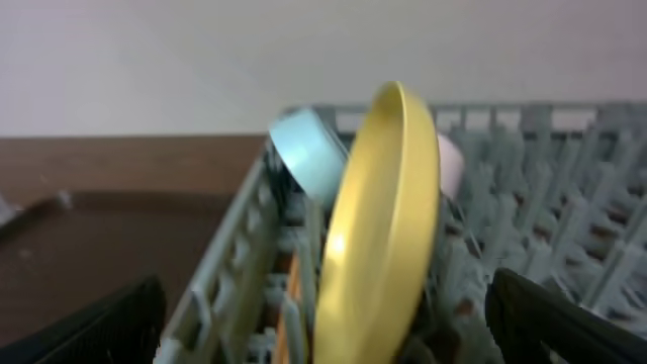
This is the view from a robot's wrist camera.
Input: The grey rack @ column 552, row 202, left of the hand or right of it?
Output: Right
Input: What forward distance along the approach axis separates the fingertips from the grey rack @ column 552, row 202, in inches?
Output: ~10.1 in
